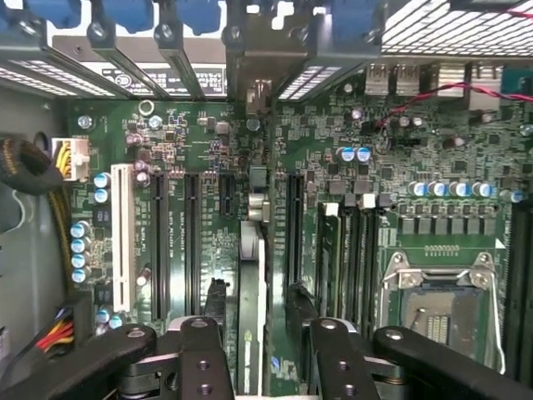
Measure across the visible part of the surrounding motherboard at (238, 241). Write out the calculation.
Actual size ≈ 27.1 cm
Opposite edges: (76, 259), (511, 212)
Size in pixels = √((511 - 76)² + (259 - 212)²) = 438 px
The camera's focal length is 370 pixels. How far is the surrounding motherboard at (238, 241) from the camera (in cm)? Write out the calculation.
Depth = focal length · actual size / size in pixels = 370 · 27.1 / 438 = 22.9 cm
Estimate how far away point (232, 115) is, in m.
0.219
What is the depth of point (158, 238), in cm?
22.2
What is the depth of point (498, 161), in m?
0.226
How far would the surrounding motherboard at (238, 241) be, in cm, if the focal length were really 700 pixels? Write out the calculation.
Depth = focal length · actual size / size in pixels = 700 · 27.1 / 438 = 43.3 cm
